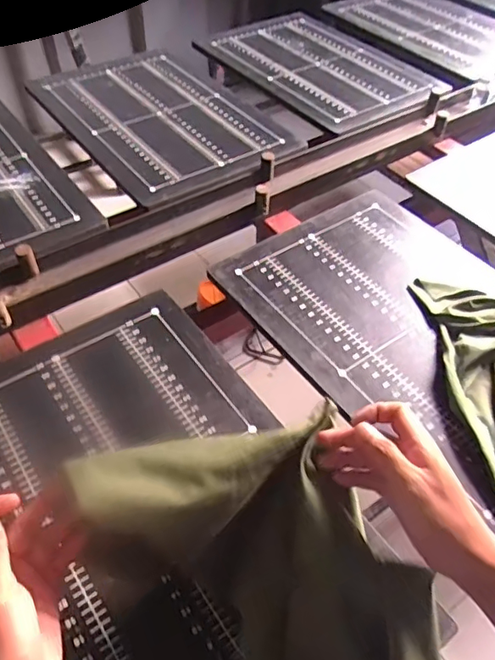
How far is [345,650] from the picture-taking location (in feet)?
1.361

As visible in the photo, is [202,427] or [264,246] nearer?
[202,427]

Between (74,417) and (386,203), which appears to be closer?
(74,417)

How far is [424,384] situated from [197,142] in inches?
27.34

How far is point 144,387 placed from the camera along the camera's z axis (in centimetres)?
71.2

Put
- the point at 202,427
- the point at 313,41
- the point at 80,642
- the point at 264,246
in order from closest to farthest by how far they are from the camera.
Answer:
the point at 80,642 < the point at 202,427 < the point at 264,246 < the point at 313,41

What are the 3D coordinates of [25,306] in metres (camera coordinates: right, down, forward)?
(-0.333, -0.035, 0.801)

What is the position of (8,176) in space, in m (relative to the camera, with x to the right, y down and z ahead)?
(-0.449, -0.288, 1.006)

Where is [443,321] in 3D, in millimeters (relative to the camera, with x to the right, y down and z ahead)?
(296, -12, 807)

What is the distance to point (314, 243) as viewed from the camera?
917 mm

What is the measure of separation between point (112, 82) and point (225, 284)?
69.4 centimetres

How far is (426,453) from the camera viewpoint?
1.324 feet

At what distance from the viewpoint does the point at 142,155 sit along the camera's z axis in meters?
1.078

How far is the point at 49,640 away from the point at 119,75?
48.09 inches

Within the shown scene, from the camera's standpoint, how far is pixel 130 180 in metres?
1.003

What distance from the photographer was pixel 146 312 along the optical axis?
80.4cm

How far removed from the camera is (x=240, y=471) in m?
0.407

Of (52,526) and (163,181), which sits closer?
(52,526)

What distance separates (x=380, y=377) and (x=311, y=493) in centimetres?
34.6

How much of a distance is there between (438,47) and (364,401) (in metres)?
1.183

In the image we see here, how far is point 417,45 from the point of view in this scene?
4.730 ft

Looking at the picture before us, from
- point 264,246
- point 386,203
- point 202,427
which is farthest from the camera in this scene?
point 386,203

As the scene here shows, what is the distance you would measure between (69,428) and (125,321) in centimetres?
18.3
